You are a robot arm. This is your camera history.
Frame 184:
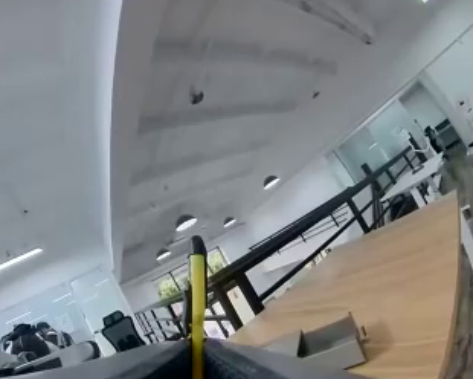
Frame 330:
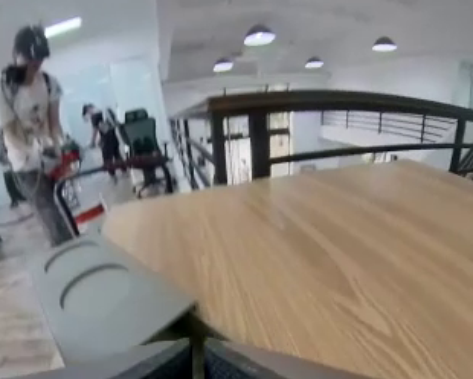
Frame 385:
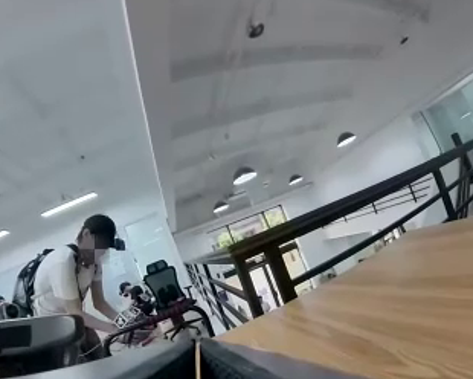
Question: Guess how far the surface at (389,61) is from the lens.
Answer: In camera coordinates, the surface at (389,61) has a depth of 17 feet.

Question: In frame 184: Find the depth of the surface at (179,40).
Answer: The camera sees the surface at (179,40) at a depth of 9 feet.

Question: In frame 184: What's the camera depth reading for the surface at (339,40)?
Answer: The image puts the surface at (339,40) at a depth of 15 feet.

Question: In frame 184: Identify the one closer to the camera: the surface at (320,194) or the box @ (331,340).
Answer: Looking at the surface at (320,194) and the box @ (331,340), what sits nearer the lens is the box @ (331,340).

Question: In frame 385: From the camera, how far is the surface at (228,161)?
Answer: Measured from the camera, the surface at (228,161) is 21 feet away.

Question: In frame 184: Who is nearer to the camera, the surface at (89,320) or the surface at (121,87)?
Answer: For the surface at (89,320) versus the surface at (121,87), closer to the camera is the surface at (121,87).

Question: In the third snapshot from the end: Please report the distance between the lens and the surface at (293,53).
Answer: Seen from the camera, the surface at (293,53) lies at a depth of 14 feet.

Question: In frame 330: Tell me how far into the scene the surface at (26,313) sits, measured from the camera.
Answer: The surface at (26,313) is at a depth of 3 feet.

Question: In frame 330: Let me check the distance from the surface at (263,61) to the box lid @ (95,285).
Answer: A string stretched from the surface at (263,61) to the box lid @ (95,285) would measure 27 feet.

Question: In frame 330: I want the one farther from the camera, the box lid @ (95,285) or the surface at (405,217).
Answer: Checking the box lid @ (95,285) against the surface at (405,217), the farther from the camera turns out to be the surface at (405,217).

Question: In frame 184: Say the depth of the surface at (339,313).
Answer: The distance from the camera to the surface at (339,313) is 2 feet.

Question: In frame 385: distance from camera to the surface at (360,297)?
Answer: In camera coordinates, the surface at (360,297) has a depth of 2 feet.

